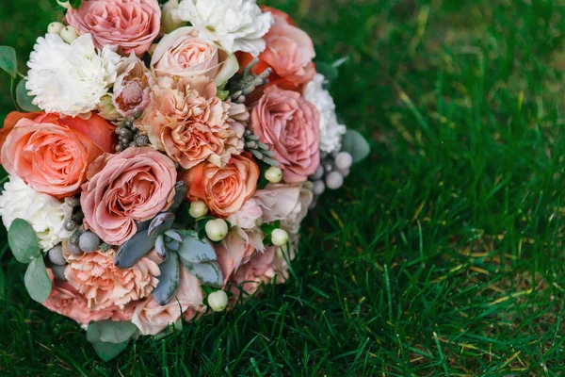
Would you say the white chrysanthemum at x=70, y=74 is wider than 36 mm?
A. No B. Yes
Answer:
B
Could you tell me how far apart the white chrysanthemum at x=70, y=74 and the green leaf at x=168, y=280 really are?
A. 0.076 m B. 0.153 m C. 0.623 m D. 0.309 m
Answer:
B
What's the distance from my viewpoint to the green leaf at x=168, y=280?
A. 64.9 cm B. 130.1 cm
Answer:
A
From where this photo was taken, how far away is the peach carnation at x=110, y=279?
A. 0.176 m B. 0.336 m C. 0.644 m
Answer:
C
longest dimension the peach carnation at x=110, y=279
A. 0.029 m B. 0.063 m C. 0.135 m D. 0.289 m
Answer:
B
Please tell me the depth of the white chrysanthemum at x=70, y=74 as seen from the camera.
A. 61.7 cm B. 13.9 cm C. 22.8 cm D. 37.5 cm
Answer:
A
